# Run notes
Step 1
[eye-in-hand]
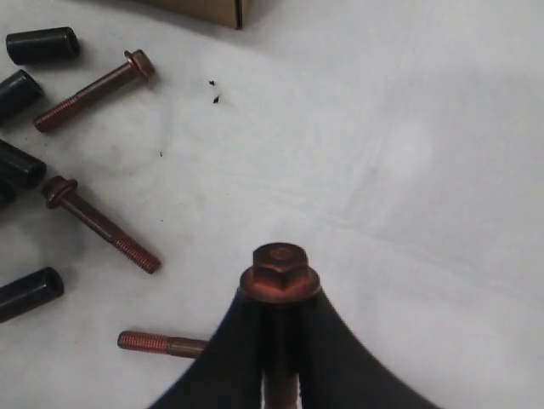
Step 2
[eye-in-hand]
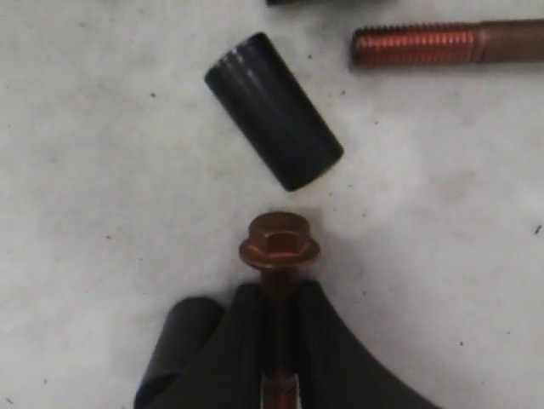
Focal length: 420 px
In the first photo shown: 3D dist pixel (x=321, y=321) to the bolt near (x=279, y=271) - 1.4 centimeters
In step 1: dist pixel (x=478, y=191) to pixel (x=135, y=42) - 22.3 centimeters
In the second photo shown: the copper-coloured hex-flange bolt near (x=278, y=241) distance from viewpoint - 9.7 centimeters
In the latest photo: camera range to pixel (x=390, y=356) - 12.0 centimeters
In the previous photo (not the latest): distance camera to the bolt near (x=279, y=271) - 9.5 centimeters
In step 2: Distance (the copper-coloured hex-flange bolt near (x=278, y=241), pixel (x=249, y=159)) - 2.2 centimeters
